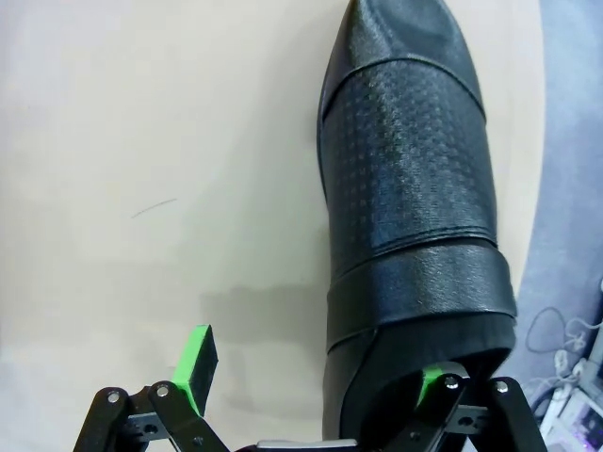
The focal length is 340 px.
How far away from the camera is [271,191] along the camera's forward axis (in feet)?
0.58

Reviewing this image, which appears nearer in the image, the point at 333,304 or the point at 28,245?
the point at 333,304

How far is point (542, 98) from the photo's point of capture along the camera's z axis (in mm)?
173

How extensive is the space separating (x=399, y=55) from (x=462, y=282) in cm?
9.6

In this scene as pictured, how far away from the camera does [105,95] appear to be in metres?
0.16

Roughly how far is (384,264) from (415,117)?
5.9cm

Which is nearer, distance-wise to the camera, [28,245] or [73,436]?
[28,245]

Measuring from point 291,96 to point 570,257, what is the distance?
1.62 m

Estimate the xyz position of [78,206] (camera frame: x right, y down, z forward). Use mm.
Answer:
(-130, -16, 170)

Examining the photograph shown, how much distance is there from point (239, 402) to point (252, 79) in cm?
19.6

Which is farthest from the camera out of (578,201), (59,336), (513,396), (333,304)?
(578,201)

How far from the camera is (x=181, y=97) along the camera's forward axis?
162 millimetres

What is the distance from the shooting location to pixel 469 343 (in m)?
0.09

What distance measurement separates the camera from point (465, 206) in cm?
10.9

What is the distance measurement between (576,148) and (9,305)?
173.9 centimetres

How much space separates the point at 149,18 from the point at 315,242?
0.517 ft

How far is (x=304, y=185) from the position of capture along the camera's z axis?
17.7cm

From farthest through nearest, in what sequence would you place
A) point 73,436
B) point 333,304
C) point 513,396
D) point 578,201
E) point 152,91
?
1. point 578,201
2. point 73,436
3. point 152,91
4. point 333,304
5. point 513,396

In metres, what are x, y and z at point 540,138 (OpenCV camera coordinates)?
(0.155, -0.062, 0.179)

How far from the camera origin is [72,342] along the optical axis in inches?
7.43

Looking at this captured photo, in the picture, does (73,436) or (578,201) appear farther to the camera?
(578,201)

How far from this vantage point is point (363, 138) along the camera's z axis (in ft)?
0.42

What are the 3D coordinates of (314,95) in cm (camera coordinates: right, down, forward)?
(0.7, -7.1, 16.7)
